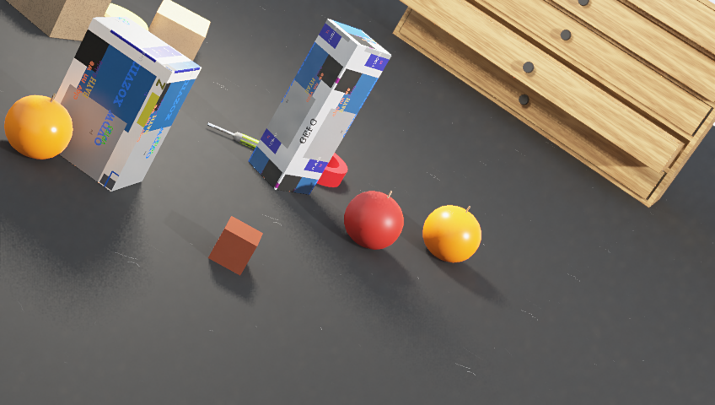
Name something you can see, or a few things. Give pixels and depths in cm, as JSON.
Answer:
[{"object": "box", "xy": [121, 99], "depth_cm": 110.0}]

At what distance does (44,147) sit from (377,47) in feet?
1.553

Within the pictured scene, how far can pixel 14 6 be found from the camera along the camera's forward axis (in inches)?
57.41

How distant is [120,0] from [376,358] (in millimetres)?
921

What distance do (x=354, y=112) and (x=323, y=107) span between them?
0.060 meters

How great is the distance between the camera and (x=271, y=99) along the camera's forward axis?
5.659ft

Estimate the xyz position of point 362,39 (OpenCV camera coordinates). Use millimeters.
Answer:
(6, -212, 1352)

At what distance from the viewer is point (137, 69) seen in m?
1.088

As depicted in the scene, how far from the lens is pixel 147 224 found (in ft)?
3.630

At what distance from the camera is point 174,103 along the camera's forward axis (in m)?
1.134

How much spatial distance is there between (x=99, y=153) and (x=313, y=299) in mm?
282

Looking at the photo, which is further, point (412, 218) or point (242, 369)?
point (412, 218)

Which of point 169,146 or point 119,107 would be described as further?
point 169,146

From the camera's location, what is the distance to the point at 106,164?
1120 millimetres

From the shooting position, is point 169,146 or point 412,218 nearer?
point 169,146

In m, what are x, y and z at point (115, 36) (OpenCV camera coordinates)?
(-0.253, -0.173, 1.089)

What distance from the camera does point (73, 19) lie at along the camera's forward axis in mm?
1447

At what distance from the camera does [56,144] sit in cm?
107.6
